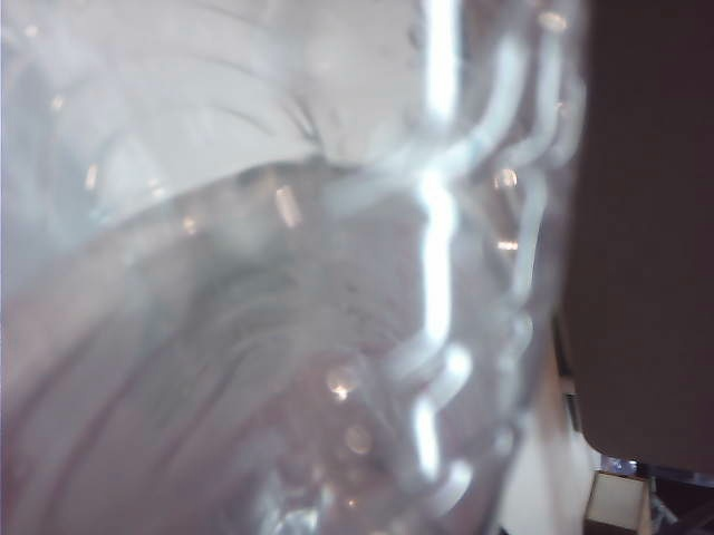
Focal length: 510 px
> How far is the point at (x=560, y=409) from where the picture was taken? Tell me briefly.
Roughly 0.640 meters from the viewpoint.
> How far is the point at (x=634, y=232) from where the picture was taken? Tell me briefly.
Roughly 0.514 meters from the viewpoint.
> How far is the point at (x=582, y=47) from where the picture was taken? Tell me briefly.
Roughly 0.465 meters from the viewpoint.
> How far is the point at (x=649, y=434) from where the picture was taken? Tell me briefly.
Roughly 0.611 meters from the viewpoint.
